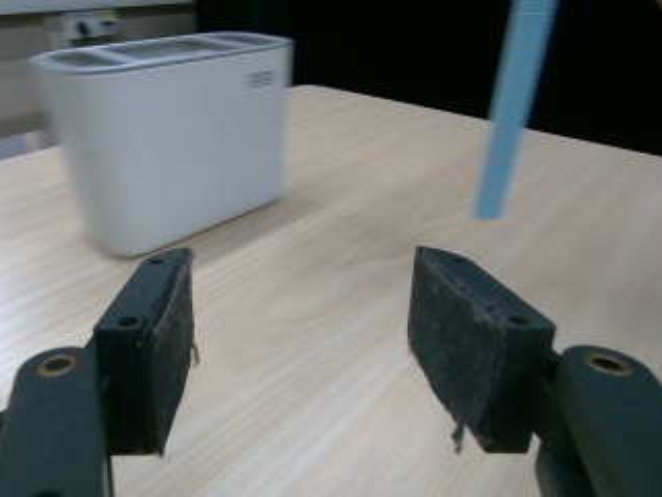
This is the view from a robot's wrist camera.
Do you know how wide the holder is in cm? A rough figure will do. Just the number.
14
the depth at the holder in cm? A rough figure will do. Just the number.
26
